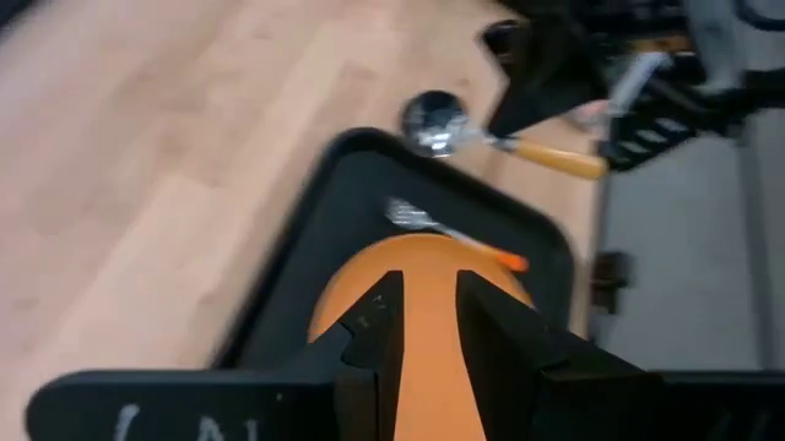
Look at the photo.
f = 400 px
the tray @ (369, 170) side relative to gripper (left/right) ... left
the tray @ (369, 170) depth from viewpoint ... 48 centimetres
